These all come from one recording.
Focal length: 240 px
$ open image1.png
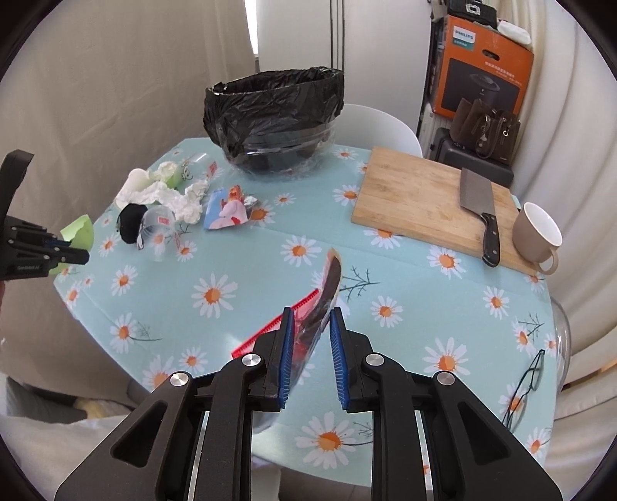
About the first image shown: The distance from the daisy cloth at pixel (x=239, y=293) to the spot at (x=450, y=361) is 27.4 cm.
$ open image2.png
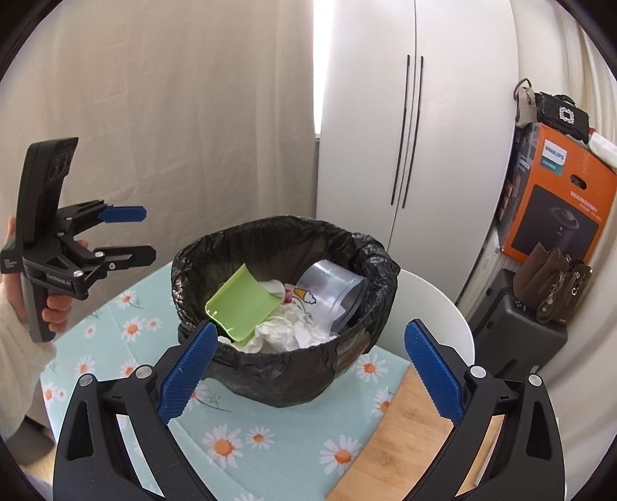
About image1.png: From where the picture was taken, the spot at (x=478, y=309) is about 25.7 cm away.
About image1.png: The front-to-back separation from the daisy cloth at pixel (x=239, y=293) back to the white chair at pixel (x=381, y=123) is 23.1 cm.
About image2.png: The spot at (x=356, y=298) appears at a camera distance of 25.0 cm.
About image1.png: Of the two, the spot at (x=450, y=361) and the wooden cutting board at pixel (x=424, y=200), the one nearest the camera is the spot at (x=450, y=361).
